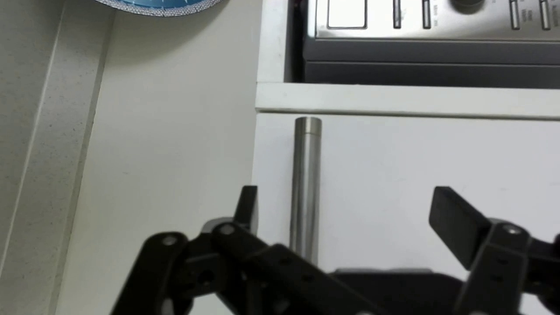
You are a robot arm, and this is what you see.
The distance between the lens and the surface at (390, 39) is 236 millimetres.
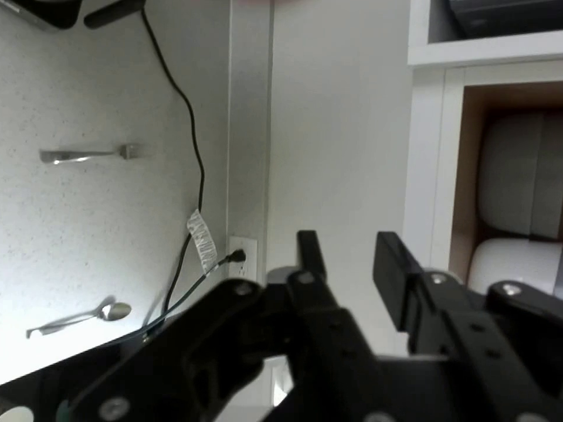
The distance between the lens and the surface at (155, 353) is 93 millimetres.
